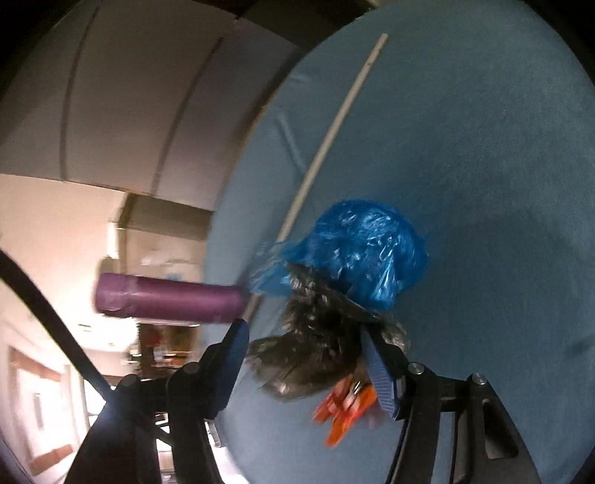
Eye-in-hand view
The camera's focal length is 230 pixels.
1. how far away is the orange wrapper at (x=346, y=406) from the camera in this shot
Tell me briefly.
From the lens, the orange wrapper at (x=346, y=406) is about 134 millimetres away.
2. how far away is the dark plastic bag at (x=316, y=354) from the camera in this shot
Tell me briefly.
From the lens, the dark plastic bag at (x=316, y=354) is about 122 millimetres away.
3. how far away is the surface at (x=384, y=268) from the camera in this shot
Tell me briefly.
From the lens, the surface at (x=384, y=268) is about 121 millimetres away.
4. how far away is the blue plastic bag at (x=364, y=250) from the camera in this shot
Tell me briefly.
From the lens, the blue plastic bag at (x=364, y=250) is about 125 millimetres away.
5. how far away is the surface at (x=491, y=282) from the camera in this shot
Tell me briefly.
From the lens, the surface at (x=491, y=282) is about 112 millimetres away.
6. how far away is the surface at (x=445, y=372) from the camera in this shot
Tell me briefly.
From the lens, the surface at (x=445, y=372) is about 126 millimetres away.
